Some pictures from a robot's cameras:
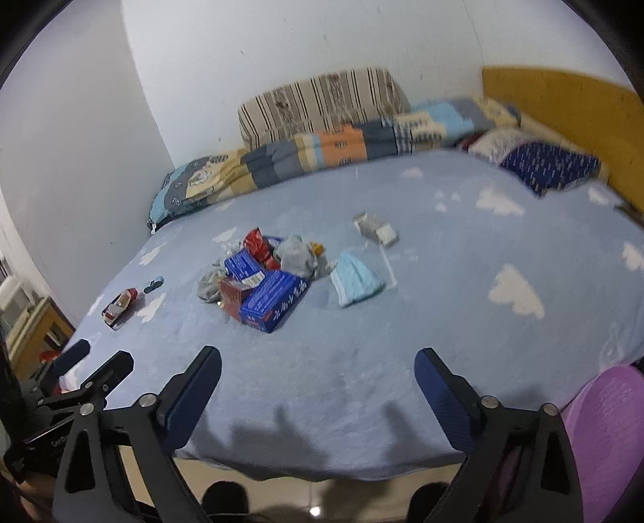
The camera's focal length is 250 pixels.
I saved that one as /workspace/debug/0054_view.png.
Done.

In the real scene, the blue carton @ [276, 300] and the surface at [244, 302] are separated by 0.048 m, point to point.
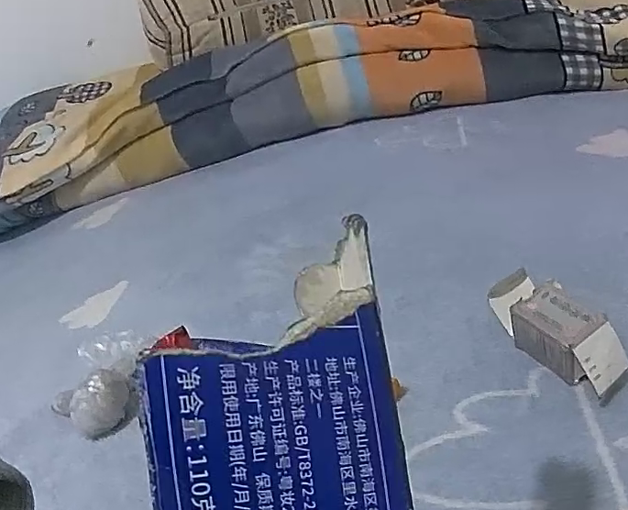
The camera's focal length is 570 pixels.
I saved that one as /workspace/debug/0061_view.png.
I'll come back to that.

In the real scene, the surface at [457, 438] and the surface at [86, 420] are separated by 0.243 m, point to point.
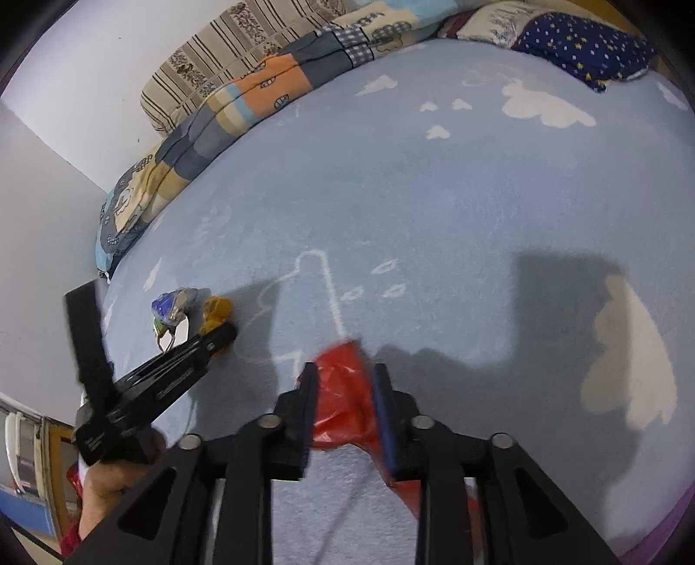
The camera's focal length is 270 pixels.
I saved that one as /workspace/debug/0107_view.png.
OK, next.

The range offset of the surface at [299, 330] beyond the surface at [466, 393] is 0.075 m.
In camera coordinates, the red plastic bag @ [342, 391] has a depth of 0.130 m.
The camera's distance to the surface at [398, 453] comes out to 0.063 m.
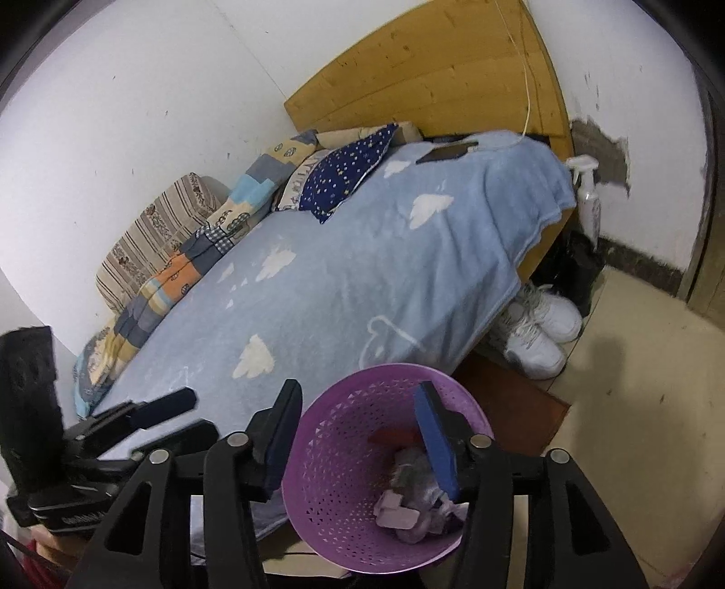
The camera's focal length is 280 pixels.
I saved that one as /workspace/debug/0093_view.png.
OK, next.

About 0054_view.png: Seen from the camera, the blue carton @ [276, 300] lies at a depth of 0.340 m.
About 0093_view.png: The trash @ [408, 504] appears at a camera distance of 0.297 m.
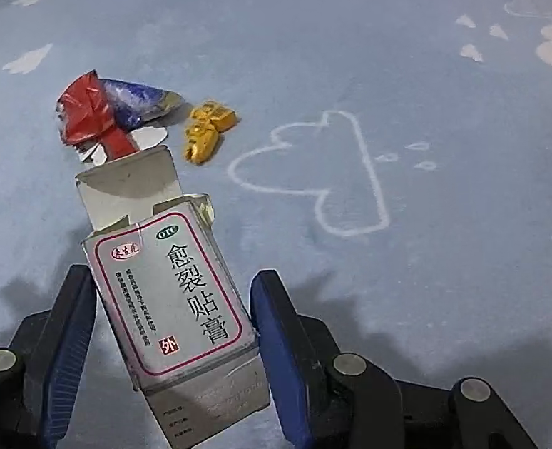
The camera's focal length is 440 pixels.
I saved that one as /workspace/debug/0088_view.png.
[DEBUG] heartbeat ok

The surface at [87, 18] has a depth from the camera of 0.566 m.
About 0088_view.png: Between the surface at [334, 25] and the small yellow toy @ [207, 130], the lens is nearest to the small yellow toy @ [207, 130].
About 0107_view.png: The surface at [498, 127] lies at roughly 0.194 m from the camera.
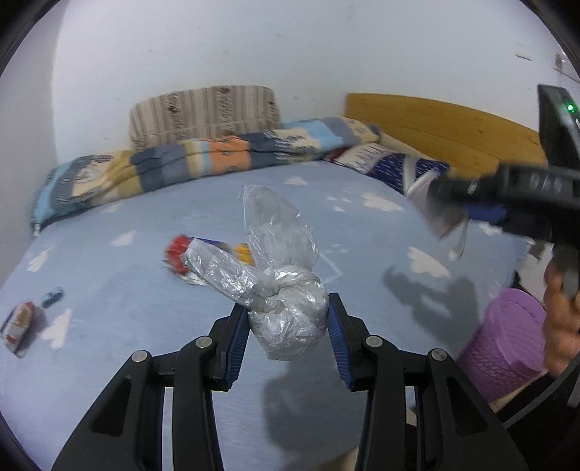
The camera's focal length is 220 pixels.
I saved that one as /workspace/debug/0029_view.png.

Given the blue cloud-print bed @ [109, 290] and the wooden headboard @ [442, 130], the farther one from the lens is the wooden headboard.
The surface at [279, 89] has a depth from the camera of 1.106 m.
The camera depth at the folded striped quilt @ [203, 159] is 0.792 m.
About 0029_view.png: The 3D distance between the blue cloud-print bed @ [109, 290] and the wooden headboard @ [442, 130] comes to 1.335 m.
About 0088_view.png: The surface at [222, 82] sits 0.409 m from the camera.
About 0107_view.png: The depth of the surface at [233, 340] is 0.233 m.
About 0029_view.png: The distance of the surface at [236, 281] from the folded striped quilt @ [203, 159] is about 0.831 m.
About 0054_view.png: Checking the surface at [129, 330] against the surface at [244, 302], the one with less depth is the surface at [244, 302].
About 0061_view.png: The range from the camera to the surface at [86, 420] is 0.348 m.
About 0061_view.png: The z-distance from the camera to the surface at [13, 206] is 0.865 m.
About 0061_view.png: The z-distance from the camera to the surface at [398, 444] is 0.094 m.
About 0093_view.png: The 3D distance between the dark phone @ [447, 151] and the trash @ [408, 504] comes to 0.638 m.
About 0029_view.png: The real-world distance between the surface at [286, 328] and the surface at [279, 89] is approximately 1.384 m.
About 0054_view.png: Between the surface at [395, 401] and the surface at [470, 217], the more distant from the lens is the surface at [470, 217].
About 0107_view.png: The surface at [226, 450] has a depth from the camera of 0.063 m.
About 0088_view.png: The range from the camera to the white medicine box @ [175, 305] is 0.110 m.
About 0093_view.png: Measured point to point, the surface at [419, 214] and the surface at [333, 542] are 0.469 m apart.
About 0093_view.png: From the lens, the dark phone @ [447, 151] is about 0.496 m away.
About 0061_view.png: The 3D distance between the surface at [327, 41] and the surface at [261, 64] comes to 0.102 m.
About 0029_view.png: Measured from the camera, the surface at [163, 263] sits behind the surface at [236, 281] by 0.272 m.
